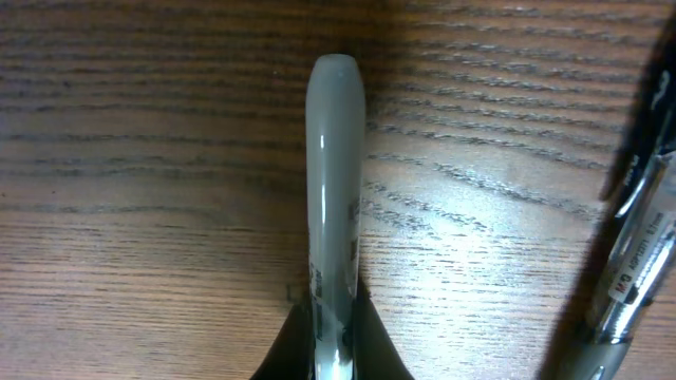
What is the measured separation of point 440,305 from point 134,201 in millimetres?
85

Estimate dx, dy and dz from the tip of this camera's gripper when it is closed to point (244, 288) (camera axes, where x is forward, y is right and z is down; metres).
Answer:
(0.001, -0.025, -0.007)

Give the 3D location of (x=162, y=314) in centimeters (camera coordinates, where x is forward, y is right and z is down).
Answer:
(10.2, -5.2, 3.7)

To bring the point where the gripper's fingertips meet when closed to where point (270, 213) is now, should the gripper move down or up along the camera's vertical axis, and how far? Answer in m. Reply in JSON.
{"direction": "up", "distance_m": 0.029}

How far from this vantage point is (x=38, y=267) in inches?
3.70

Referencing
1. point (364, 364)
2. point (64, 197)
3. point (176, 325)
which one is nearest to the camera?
point (364, 364)

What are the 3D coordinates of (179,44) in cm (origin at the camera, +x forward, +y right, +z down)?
(6.4, -2.9, -2.7)

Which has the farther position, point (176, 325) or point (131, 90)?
point (176, 325)

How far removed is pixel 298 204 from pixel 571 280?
0.245ft

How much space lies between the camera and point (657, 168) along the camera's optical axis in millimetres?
68

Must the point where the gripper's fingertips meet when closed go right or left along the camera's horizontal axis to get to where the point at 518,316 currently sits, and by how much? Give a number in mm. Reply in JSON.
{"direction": "right", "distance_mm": 53}

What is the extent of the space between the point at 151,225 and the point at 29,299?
0.172ft

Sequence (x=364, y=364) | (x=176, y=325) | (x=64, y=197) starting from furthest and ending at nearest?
(x=176, y=325)
(x=64, y=197)
(x=364, y=364)

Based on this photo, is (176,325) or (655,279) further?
(176,325)

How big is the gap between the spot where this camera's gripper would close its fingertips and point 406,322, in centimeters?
2.2

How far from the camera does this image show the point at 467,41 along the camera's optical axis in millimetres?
63

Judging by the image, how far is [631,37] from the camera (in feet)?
0.201

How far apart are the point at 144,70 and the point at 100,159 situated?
0.025 meters

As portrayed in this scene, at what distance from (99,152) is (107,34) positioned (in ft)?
0.086

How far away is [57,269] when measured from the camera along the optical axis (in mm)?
94

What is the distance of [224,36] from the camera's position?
2.48 inches

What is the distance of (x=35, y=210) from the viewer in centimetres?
8.5

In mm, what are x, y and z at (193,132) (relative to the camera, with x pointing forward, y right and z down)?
(73, -30, -12)

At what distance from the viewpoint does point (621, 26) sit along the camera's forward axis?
0.061 metres

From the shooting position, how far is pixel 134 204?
0.083 meters

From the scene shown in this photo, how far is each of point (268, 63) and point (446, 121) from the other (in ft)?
0.122
